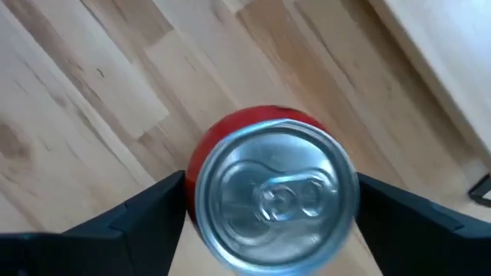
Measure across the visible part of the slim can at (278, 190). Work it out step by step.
True size ≈ 6.3 cm
Edges: (186, 190), (358, 190)
Size in pixels = 358 − 186 = 172 px
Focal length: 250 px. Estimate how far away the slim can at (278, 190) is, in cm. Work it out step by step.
Depth = focal length × true size ÷ size in pixels = 250 × 6.3 ÷ 172 = 9.2 cm
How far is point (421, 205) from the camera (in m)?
0.072
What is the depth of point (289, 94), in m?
0.205
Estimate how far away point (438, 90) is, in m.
0.177
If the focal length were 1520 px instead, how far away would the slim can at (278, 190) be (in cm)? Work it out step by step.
Depth = focal length × true size ÷ size in pixels = 1520 × 6.3 ÷ 172 = 55.7 cm
